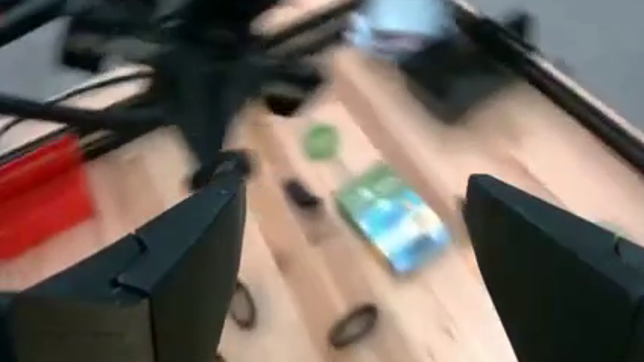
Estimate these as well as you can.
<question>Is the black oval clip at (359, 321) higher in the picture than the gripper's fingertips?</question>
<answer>no</answer>
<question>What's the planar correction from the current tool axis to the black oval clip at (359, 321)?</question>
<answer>3.8 cm right, then 31.7 cm down</answer>
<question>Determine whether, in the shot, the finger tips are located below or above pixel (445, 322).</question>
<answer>above</answer>
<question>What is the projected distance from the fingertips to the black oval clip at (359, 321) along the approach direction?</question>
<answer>29.0 cm</answer>
